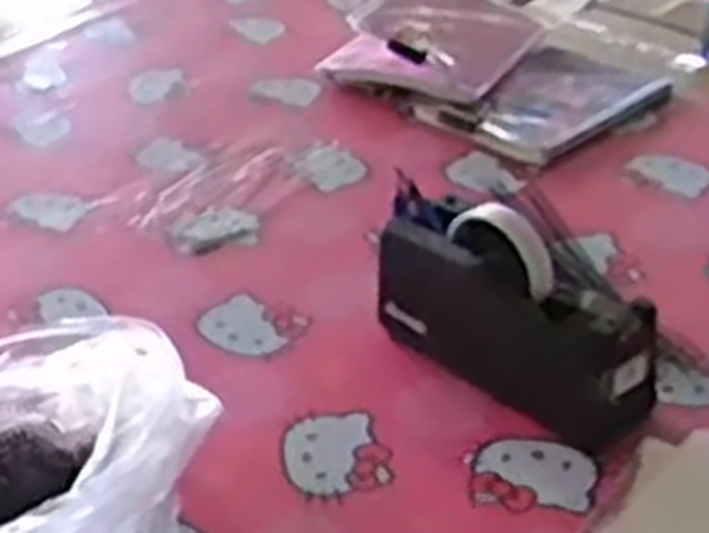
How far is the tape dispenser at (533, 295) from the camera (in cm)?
92.0
